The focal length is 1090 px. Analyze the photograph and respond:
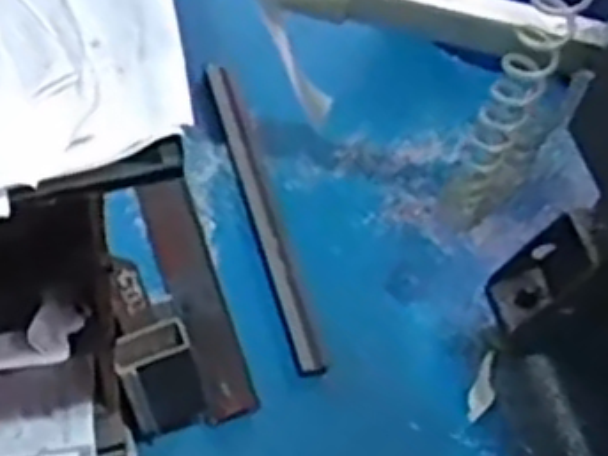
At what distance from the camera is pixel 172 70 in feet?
3.09

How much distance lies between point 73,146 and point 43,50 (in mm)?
112

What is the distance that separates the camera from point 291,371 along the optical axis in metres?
1.70

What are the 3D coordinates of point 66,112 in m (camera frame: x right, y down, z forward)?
(-0.202, -0.098, 0.913)

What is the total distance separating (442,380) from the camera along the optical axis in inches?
68.67

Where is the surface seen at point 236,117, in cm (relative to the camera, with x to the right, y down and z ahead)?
(-12.1, -19.6, 194.4)

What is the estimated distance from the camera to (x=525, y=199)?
75.11 inches

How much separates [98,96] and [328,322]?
0.90 m

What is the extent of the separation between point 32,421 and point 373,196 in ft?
2.59

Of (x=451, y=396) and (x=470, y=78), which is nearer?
(x=451, y=396)

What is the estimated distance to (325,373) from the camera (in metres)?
1.72

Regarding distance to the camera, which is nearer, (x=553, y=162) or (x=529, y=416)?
(x=529, y=416)

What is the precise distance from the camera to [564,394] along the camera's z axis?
5.688 ft

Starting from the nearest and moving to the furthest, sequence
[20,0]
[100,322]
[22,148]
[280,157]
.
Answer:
[22,148] → [20,0] → [100,322] → [280,157]

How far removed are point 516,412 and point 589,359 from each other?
13.8cm

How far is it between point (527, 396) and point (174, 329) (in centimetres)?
59.7

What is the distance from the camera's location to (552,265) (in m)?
1.71

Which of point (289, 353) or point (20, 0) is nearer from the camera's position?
point (20, 0)

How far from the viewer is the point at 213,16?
1.98 meters

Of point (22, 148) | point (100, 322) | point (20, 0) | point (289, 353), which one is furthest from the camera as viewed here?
point (289, 353)

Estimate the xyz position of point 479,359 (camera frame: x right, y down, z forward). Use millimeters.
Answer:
(277, 209, 1776)

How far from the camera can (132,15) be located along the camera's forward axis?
3.200 ft

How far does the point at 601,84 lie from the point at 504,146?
14.1 cm
